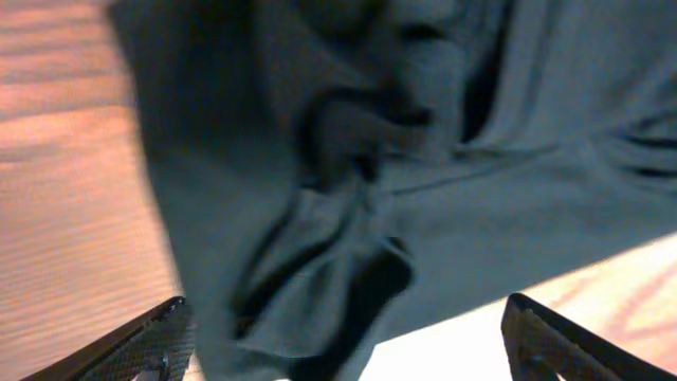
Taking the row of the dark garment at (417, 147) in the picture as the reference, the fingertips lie below it.
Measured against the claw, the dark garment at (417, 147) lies right.
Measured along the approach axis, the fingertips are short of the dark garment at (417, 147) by 10.1 centimetres.
